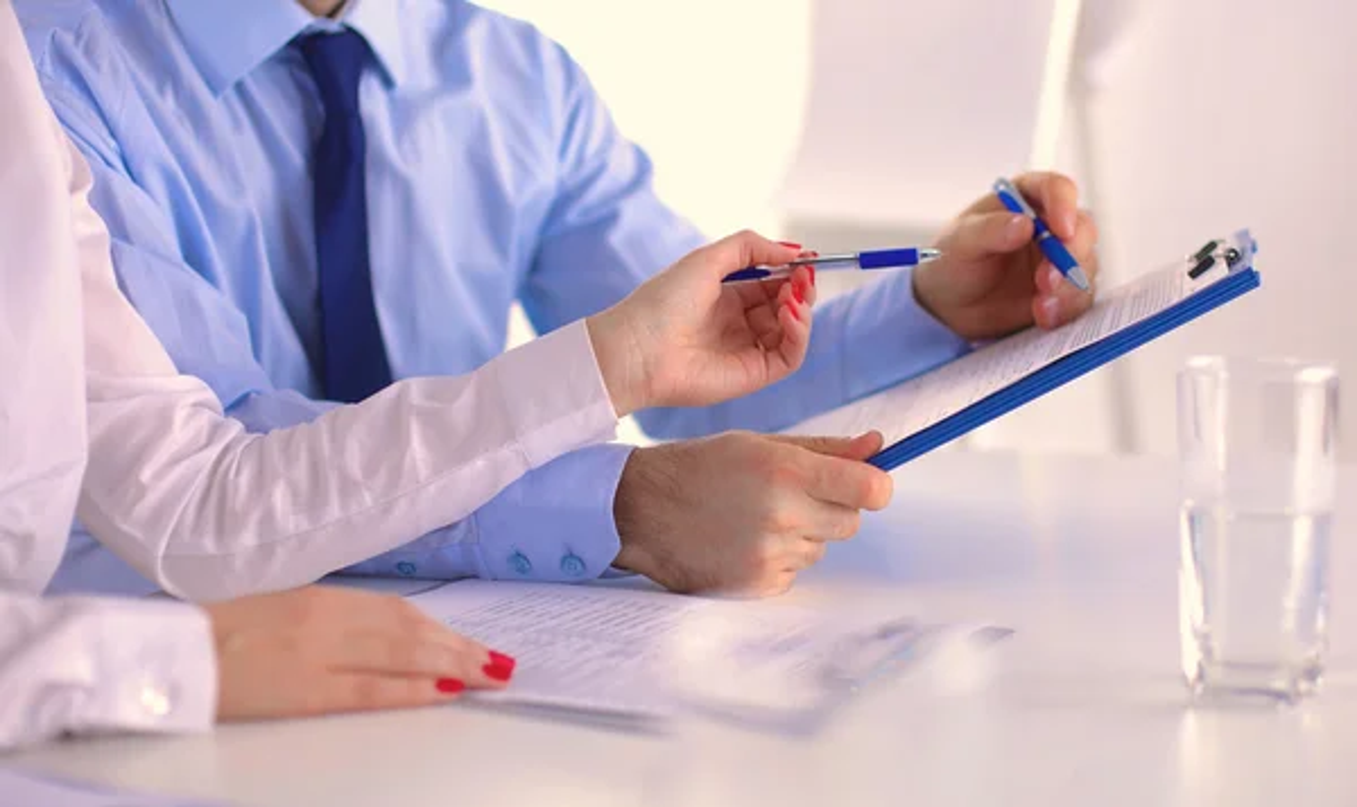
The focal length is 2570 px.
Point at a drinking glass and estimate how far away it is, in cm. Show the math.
Pixel: (1256, 525)
Edges: (1251, 692), (1260, 362)
Size in the image = √((1260 - 1251)² + (692 - 362)²) = 330 px
Actual size ≈ 15.5 cm
Distance from the camera = focal length · actual size / size in the image = 2570 · 15.5 / 330 = 120.7 cm
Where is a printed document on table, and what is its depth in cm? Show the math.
Pixel: (675, 649)
Edges: (412, 600), (964, 631)
Size in the image = √((964 - 412)² + (631 - 600)²) = 553 px
Actual size ≈ 28.0 cm
Distance from the camera = focal length · actual size / size in the image = 2570 · 28.0 / 553 = 130.1 cm
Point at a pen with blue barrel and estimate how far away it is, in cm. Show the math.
Pixel: (842, 263)
Edges: (722, 281), (941, 254)
Size in the image = √((941 - 722)² + (281 - 254)²) = 221 px
Actual size ≈ 13.1 cm
Distance from the camera = focal length · actual size / size in the image = 2570 · 13.1 / 221 = 152.3 cm
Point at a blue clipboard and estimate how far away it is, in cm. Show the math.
Pixel: (1091, 353)
Edges: (878, 466), (1254, 254)
Size in the image = √((1254 - 878)² + (466 - 254)²) = 432 px
Actual size ≈ 23.3 cm
Distance from the camera = focal length · actual size / size in the image = 2570 · 23.3 / 432 = 138.6 cm
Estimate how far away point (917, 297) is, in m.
1.84
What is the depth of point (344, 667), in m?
1.21
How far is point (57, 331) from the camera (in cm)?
134.3
